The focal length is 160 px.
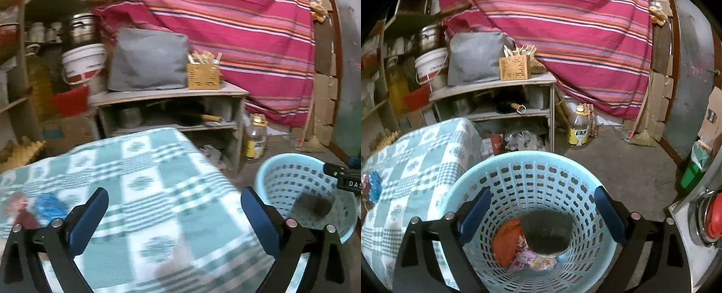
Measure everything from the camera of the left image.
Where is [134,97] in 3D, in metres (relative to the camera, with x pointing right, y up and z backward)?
(-0.217, 0.232, -0.735)

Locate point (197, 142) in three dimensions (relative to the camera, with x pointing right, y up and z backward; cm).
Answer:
(10.8, 2.3, -107.4)

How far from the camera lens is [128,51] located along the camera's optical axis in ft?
2.35

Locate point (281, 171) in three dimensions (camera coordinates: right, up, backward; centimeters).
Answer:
(24.4, -6.0, -33.9)

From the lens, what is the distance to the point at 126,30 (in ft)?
2.33

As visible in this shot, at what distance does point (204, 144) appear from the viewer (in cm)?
107.0

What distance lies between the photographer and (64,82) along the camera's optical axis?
0.81m

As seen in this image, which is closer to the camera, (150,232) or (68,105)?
(150,232)

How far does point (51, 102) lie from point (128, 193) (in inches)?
35.59

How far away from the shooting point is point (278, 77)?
1052 mm

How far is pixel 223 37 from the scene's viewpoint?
89.6 centimetres

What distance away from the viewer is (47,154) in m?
0.69

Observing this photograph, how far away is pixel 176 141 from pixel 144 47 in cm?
57.3

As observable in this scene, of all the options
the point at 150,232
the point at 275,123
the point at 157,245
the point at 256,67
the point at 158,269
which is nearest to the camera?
the point at 158,269

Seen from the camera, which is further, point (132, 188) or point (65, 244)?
point (132, 188)

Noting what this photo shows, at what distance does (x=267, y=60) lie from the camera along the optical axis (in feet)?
3.22

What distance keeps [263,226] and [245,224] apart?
16.3cm

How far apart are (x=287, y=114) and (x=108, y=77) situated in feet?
4.88

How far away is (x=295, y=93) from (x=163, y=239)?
1.51 metres

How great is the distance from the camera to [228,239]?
0.651 feet

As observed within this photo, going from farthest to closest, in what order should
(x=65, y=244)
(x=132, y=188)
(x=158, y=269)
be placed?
(x=132, y=188)
(x=158, y=269)
(x=65, y=244)

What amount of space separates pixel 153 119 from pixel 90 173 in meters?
0.67

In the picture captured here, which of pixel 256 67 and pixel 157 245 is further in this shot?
pixel 256 67
